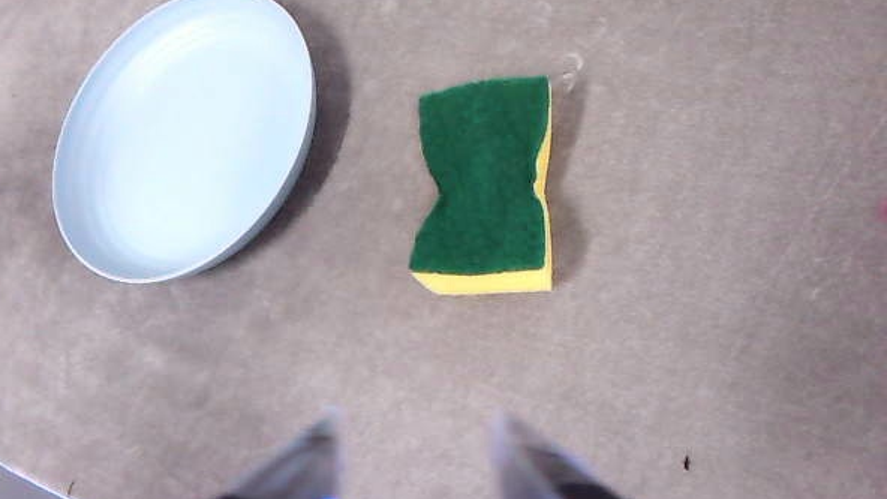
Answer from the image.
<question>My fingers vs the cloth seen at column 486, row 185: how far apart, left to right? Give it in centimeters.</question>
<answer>right: 3.2cm</answer>
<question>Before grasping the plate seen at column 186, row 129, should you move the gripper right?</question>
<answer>no</answer>
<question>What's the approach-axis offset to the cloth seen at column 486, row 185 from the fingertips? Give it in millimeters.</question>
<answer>202mm</answer>
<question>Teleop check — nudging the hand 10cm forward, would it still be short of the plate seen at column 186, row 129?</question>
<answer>yes</answer>
